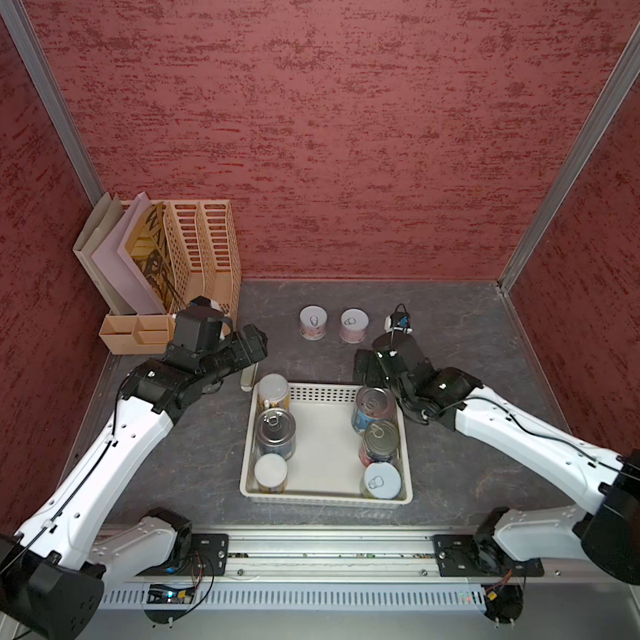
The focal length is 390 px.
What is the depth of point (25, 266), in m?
0.77
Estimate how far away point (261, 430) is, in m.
0.81
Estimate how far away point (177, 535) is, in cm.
64.5
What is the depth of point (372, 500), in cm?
77.5
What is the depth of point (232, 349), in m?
0.67
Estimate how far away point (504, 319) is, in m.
1.16
